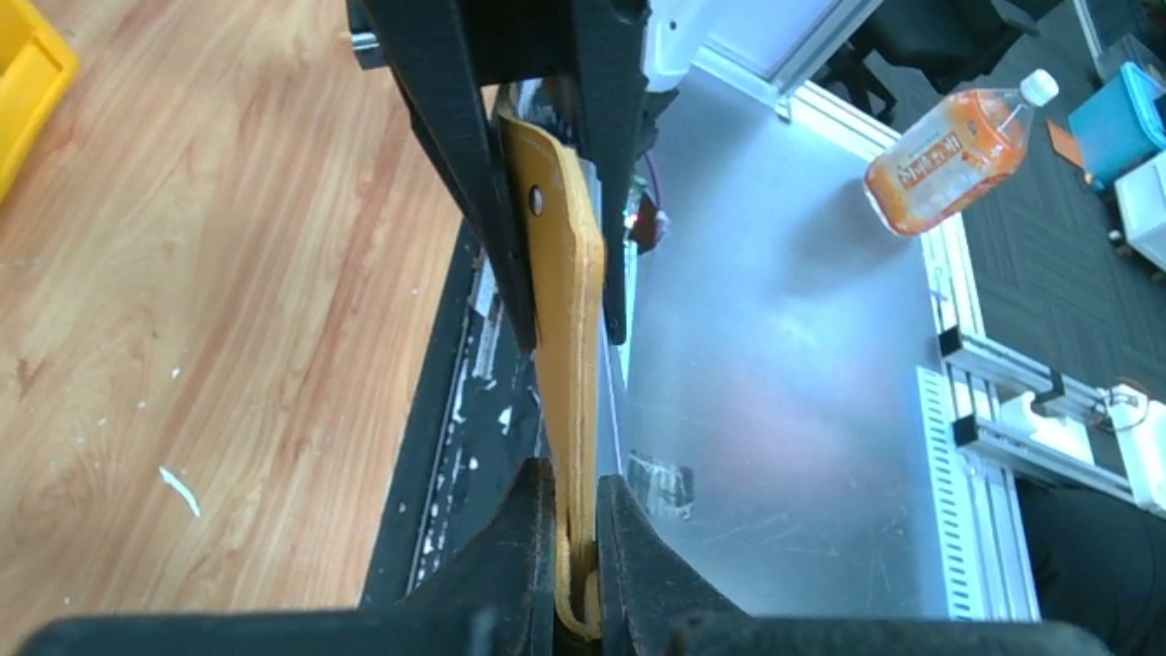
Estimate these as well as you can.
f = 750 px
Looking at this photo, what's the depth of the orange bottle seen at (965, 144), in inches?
~29.7 inches.

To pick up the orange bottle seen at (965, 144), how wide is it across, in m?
~0.099 meters.

